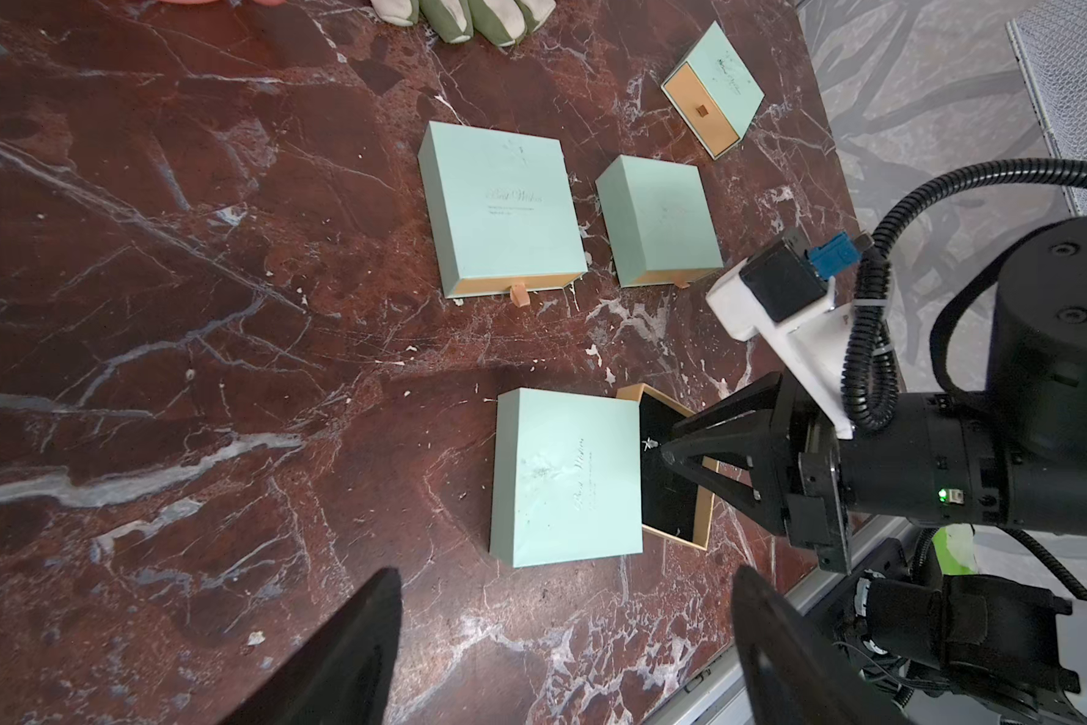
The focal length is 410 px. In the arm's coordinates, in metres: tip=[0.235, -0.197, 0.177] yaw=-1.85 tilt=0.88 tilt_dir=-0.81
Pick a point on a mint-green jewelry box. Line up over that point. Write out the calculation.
Mint-green jewelry box: at (564, 475)
Spot straight below the gripper: (412, 522)
Error right in the picture ≈ 0.079 m
Error up in the picture ≈ 0.024 m
Picture right, in the arm's axes = (cos(yaw), sin(yaw)) = (cos(-1.85), sin(-1.85)) = (-0.276, -0.961)
Picture up, in the arm's axes = (-sin(yaw), cos(yaw)) = (0.961, -0.276)
Move = error right × picture right + error up × picture up = 0.079 × (-0.276, -0.961) + 0.024 × (0.961, -0.276) = (0.001, -0.083) m
Target = tip + move = (0.235, -0.197) + (0.001, -0.083) = (0.236, -0.280) m
Distance to move = √(0.001² + (-0.083)²) = 0.083 m
Lined up already (within 0.02 m)? 0.083 ≥ 0.02, so no
